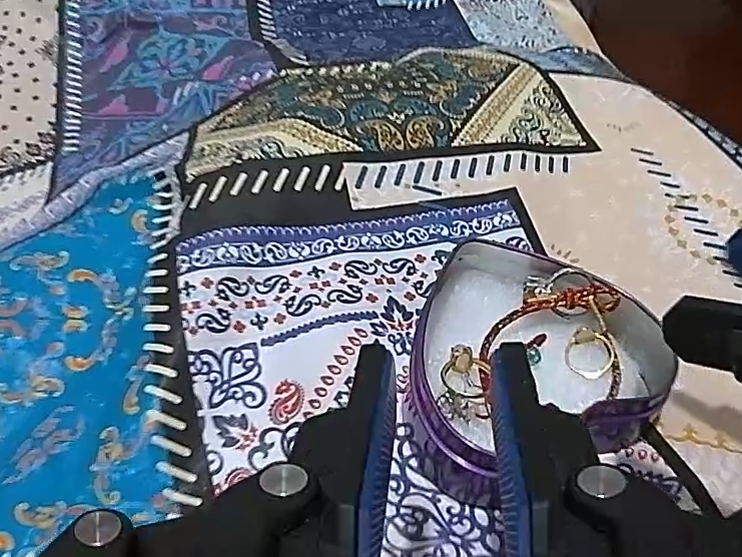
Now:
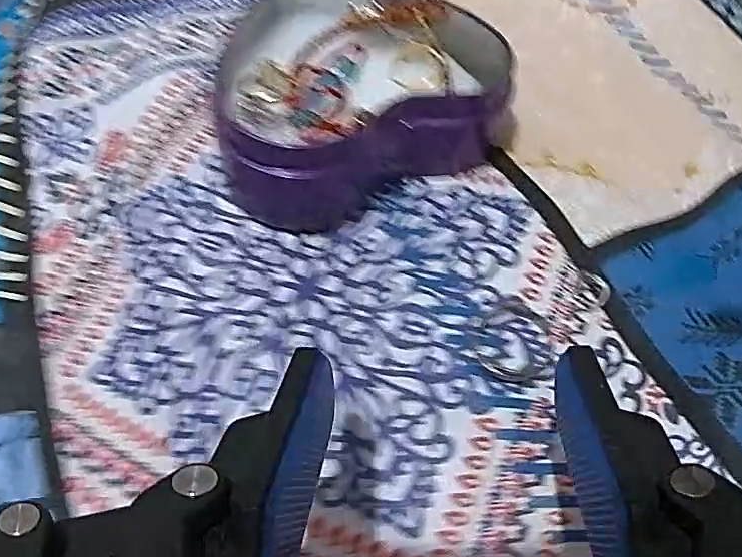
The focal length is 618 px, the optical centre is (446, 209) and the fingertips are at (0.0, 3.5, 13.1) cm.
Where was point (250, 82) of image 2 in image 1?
[448, 371]
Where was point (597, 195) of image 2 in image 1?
[730, 467]
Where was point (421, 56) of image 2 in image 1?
[591, 342]
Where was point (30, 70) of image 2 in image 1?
[188, 298]
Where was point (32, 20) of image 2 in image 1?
[174, 226]
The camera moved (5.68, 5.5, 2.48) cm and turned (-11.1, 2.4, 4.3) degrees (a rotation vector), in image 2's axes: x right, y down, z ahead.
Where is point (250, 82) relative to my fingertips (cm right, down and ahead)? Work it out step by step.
In image 1: (448, 371)
Lens distortion: small
Corrected for the turn = (448, 371) rotated by (11.1, -2.4, -4.3) degrees = (430, 248)
Shift in x = 430 − 250 = 180 px
Pixels from centre = 430 − 446 = -16 px
Depth = (focal length × move right − pixels from centre × move ahead) / shift = (618 × 5.68 − (-16) × 2.48) / 180 = (3510.24 − (-39.68)) / 180 = 3549.92 / 180 = 19.7 cm
Right of the camera ≈ -6.6 cm
Down from the camera ≈ -4.3 cm
Offset = (right, down, depth) − fingertips = (-6.6, -4.3, 19.7) − (0.0, 3.5, 13.1) = (-6.6, -7.8, 6.6) cm
Between the fingers? no
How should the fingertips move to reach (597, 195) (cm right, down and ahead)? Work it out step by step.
In image 1: (730, 467)
Lens distortion: too large to triangulate
Depth by eye ≈ 20.2 cm
Right of the camera = (x − centre x) × depth / focal length = (597 − 446) × 20.2 / 618 = 4.9 cm
Down from the camera = (y − centre y) × depth / focal length = (195 − 209) × 20.2 / 618 = -0.5 cm
Offset = (right, down, depth) − fingertips = (4.9, -0.5, 20.2) − (0.0, 3.5, 13.1) = (4.9, -4.0, 7.1) cm
Between the fingers? no
